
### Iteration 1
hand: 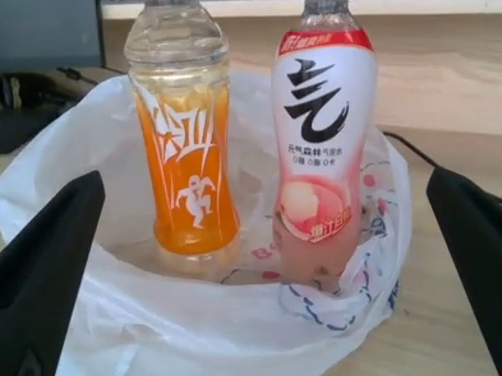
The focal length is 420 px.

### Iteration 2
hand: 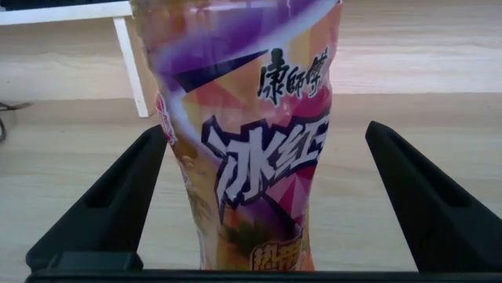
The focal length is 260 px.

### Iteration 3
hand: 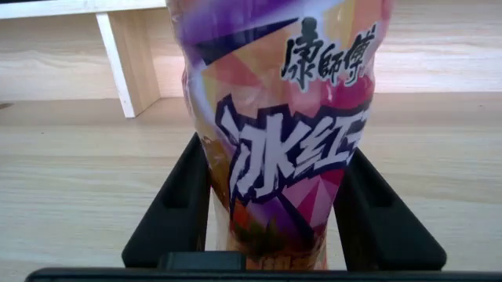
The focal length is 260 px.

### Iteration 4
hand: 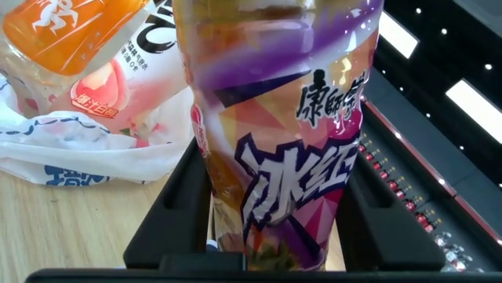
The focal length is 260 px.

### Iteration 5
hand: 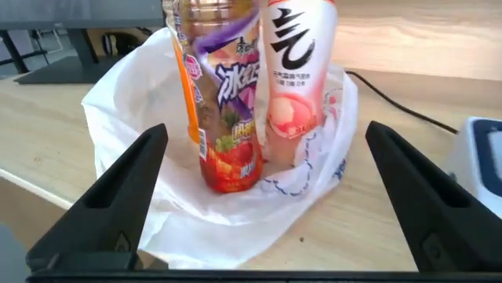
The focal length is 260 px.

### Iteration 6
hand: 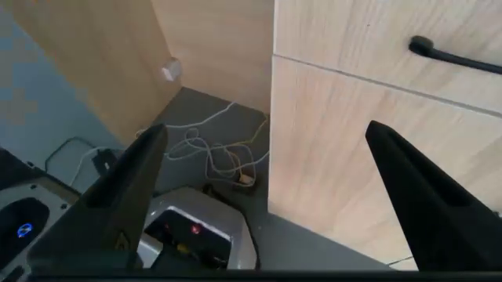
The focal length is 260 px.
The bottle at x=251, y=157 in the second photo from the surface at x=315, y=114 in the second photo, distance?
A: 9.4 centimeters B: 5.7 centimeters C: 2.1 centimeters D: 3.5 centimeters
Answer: C
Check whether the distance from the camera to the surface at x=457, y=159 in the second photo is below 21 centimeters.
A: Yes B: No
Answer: B
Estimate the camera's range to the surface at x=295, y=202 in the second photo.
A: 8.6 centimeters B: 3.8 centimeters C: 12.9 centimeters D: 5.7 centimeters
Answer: A
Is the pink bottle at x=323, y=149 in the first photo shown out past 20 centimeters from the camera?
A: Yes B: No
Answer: A
